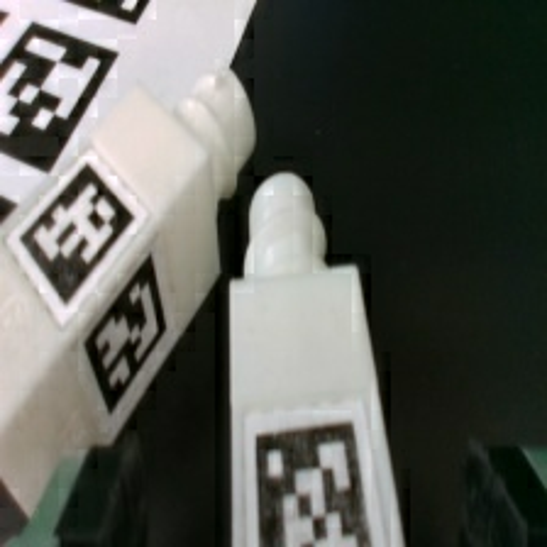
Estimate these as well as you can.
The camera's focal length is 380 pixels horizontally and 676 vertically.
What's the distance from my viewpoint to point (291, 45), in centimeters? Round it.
18cm.
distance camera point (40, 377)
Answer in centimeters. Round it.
8cm.
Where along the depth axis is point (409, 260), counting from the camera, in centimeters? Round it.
13cm.
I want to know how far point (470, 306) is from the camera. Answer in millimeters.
125mm.
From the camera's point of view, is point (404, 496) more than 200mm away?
Nope.
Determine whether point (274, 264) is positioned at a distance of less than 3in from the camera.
Nope.
